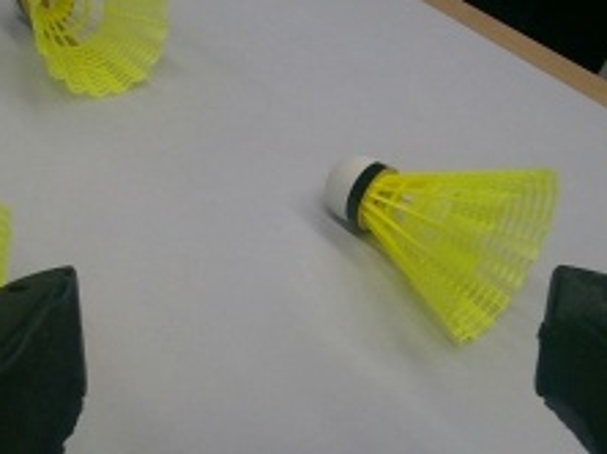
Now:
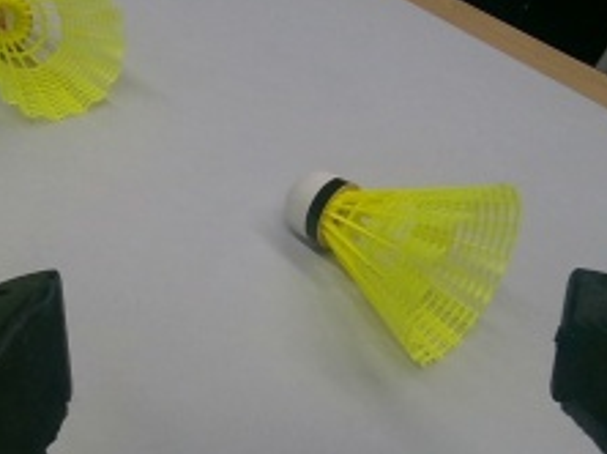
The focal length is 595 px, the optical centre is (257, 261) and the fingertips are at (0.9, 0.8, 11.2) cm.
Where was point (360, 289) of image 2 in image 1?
[400, 269]
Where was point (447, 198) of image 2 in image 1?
[489, 182]
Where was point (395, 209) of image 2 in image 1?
[438, 192]
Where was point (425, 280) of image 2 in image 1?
[461, 263]
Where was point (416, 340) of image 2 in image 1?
[454, 319]
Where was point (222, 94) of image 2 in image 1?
[258, 81]
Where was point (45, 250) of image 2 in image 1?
[90, 220]
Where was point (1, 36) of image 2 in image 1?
[44, 14]
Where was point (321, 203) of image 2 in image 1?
[362, 186]
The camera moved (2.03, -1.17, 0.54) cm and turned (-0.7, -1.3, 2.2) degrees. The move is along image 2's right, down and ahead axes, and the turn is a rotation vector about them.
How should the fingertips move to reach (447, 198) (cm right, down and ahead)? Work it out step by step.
Match in image 1: (489, 182)
Lens distortion: small
Without the rotation = (489, 182) rotated by (0.7, 1.3, -2.2) degrees = (502, 165)
Shift in x = 502 - 447 = 55 px
Pixels from centre = 502 - 257 = 245 px
Depth = (focal length * move right - pixels from centre * move ahead) / shift = (595 * 2.03 - 245 * 0.54) / 55 = (1207.85 - 132.3) / 55 = 1075.55 / 55 = 19.6 cm
Right of the camera = (x - centre x) * depth / focal length = (447 - 257) * 19.6 / 595 = 6.3 cm
Down from the camera = (y - centre y) * depth / focal length = (198 - 261) * 19.6 / 595 = -2.1 cm
From the fingertips = (right, down, depth) - fingertips = (6.3, -2.1, 19.6) - (0.9, 0.8, 11.2) = (5.4, -2.9, 8.4) cm
Between the fingers? no
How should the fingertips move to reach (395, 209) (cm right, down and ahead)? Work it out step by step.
Match in image 1: (438, 192)
Lens distortion: small
Without the rotation = (438, 192) rotated by (0.7, 1.3, -2.2) degrees = (450, 177)
Shift in x = 450 - 395 = 55 px
Pixels from centre = 450 - 257 = 193 px
Depth = (focal length * move right - pixels from centre * move ahead) / shift = (595 * 2.03 - 193 * 0.54) / 55 = (1207.85 - 104.22) / 55 = 1103.63 / 55 = 20.1 cm
Right of the camera = (x - centre x) * depth / focal length = (395 - 257) * 20.1 / 595 = 4.7 cm
Down from the camera = (y - centre y) * depth / focal length = (209 - 261) * 20.1 / 595 = -1.8 cm
From the fingertips = (right, down, depth) - fingertips = (4.7, -1.8, 20.1) - (0.9, 0.8, 11.2) = (3.8, -2.6, 8.9) cm
Between the fingers? no
